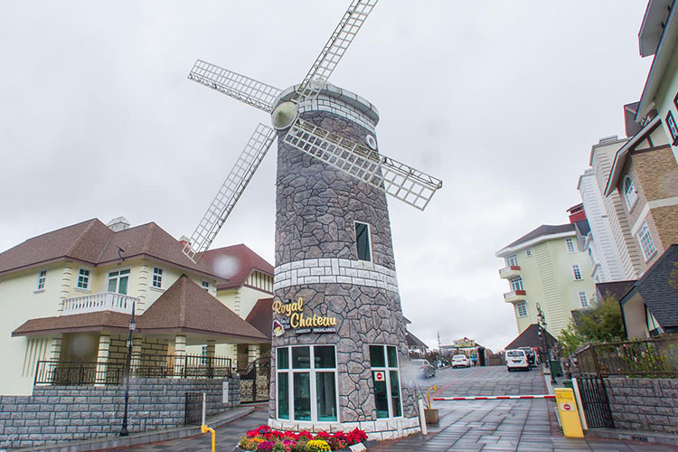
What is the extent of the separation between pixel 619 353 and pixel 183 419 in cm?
1593

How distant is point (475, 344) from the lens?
227 ft

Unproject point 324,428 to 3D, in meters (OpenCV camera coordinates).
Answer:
(-0.54, 5.76, 12.28)

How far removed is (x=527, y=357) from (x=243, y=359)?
30661mm

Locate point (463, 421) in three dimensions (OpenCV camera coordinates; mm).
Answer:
(4144, 6933, 16217)

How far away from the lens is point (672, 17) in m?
16.1

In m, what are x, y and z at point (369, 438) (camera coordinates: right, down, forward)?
(0.70, 6.09, 12.56)

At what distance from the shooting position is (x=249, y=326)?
22.6 m

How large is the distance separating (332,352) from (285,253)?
3.46 m

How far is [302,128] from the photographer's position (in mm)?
14904

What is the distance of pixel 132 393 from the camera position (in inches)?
627

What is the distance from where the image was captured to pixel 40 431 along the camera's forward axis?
13.0 metres

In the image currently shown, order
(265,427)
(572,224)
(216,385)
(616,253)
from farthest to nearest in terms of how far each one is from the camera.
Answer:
(572,224) → (616,253) → (216,385) → (265,427)

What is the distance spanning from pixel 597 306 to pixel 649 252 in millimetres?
3925

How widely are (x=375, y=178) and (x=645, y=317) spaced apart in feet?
45.7

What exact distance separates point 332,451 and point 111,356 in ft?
41.9

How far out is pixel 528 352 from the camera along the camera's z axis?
47324 mm

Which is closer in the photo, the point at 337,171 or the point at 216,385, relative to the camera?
the point at 337,171

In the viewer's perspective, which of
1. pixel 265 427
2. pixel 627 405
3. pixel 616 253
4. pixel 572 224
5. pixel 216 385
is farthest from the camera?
pixel 572 224

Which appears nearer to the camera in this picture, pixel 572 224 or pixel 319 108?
pixel 319 108

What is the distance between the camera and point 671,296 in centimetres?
1616

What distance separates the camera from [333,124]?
15.5 meters

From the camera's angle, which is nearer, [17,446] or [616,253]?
[17,446]
